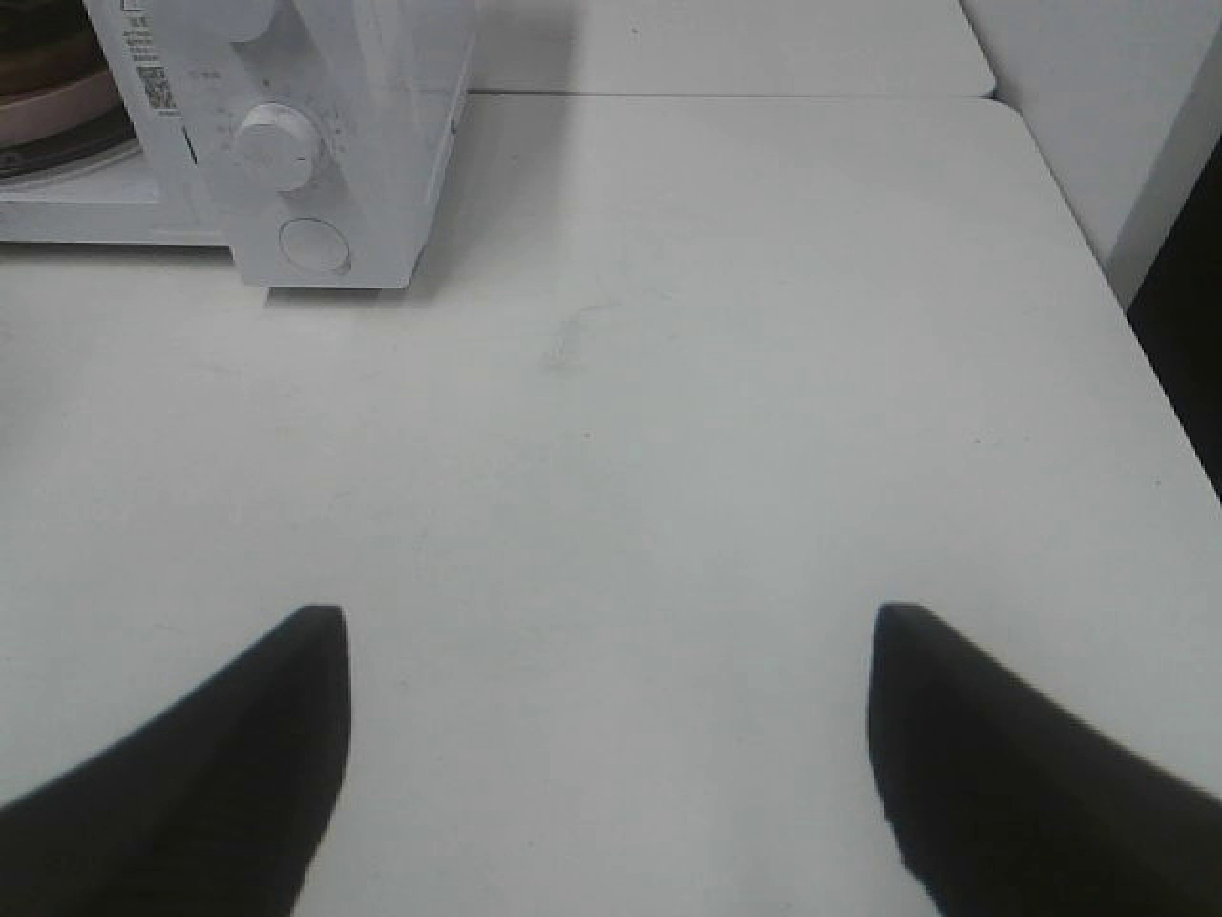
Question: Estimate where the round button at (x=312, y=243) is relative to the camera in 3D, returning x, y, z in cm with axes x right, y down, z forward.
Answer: (-15.8, -9.4, 50.6)

